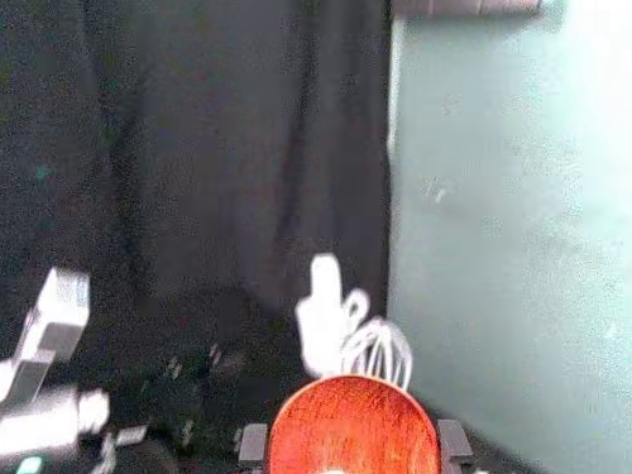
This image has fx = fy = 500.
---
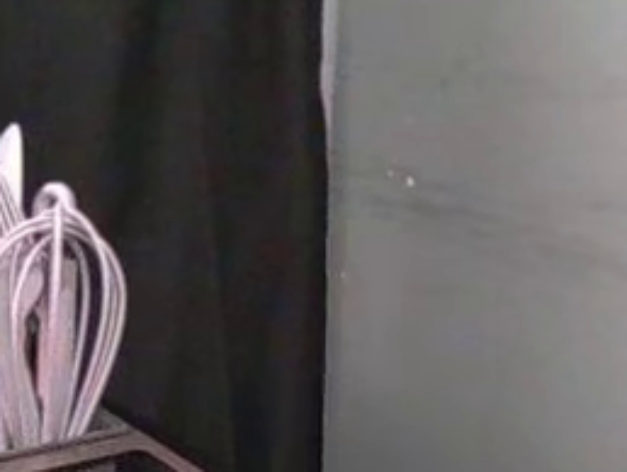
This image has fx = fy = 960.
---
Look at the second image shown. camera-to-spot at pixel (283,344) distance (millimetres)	1039
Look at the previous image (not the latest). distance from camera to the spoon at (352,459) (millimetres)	156
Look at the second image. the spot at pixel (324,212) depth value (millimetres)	1032
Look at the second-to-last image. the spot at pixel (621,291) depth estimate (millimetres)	699
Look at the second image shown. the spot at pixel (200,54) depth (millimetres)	976
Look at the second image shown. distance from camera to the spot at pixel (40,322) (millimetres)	363
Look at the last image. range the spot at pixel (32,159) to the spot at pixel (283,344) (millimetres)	302
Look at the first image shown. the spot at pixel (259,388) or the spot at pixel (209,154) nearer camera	spot at pixel (259,388)
